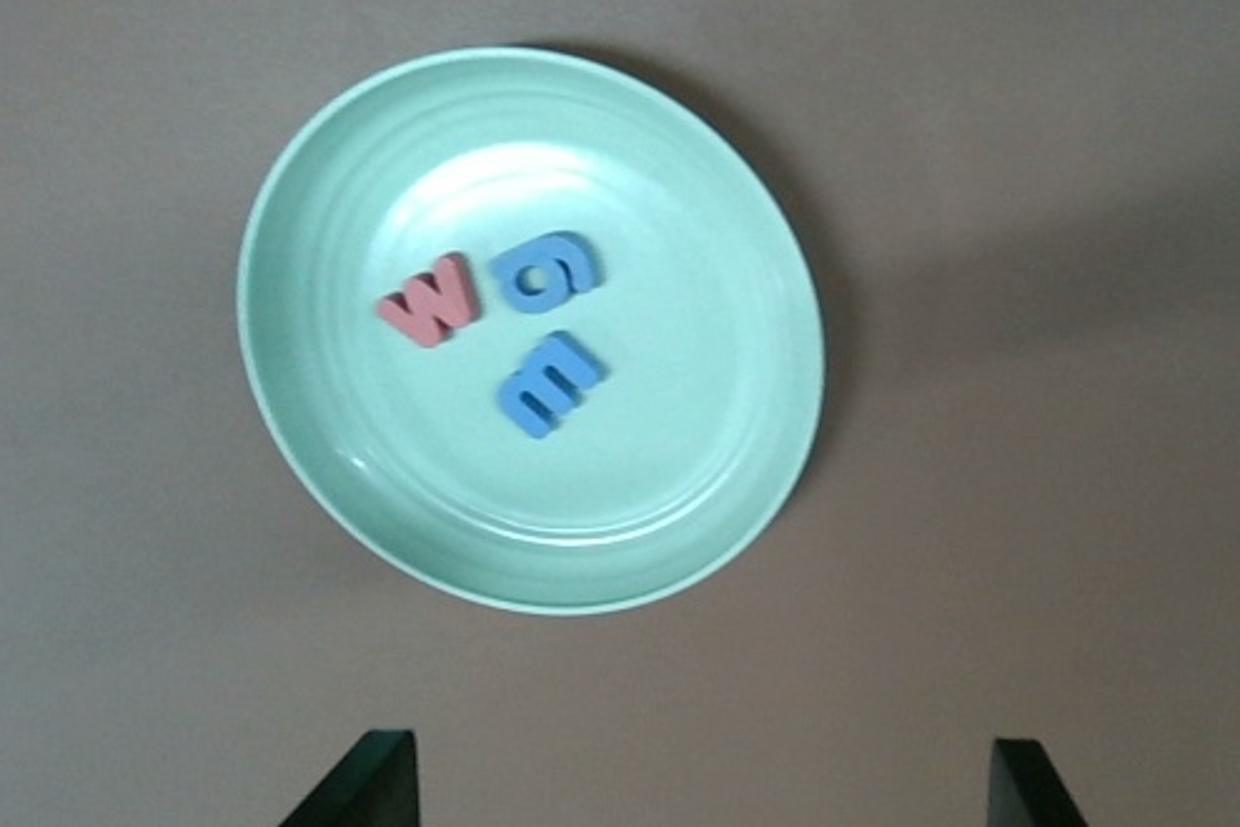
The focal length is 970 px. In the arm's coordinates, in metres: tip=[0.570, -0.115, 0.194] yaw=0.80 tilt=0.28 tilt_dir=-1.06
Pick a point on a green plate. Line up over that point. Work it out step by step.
Green plate: at (772, 347)
Going straight down, the gripper lands at: (779, 414)
Gap right in the picture: about -0.002 m
Gap up in the picture: about 0.023 m
Picture right, in the arm's axes = (cos(yaw), sin(yaw)) = (cos(0.80), sin(0.80)) = (0.697, 0.717)
Picture up, in the arm's axes = (-sin(yaw), cos(yaw)) = (-0.717, 0.697)
Move = gap right * picture right + gap up * picture up = -0.002 * (0.697, 0.717) + 0.023 * (-0.717, 0.697) = (-0.018, 0.015) m
Target = tip + move = (0.570, -0.115) + (-0.018, 0.015) = (0.552, -0.100) m
Distance to move = sqrt((-0.018)^2 + 0.015^2) = 0.023 m
Already lined up (within 0.02 m)? 0.023 >= 0.02, so no
